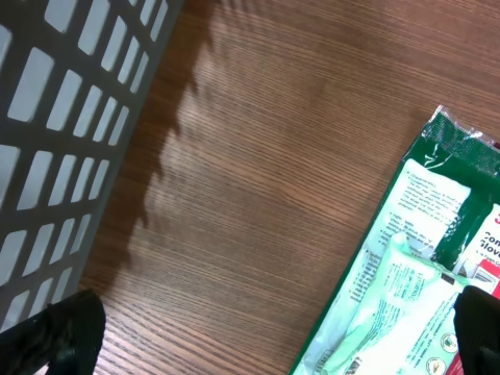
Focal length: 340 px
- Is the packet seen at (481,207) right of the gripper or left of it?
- Right
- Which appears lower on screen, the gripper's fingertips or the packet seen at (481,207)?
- The gripper's fingertips
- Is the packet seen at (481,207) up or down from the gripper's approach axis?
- Down
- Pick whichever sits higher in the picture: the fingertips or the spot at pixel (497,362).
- The fingertips
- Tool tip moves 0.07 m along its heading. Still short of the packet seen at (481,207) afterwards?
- Yes
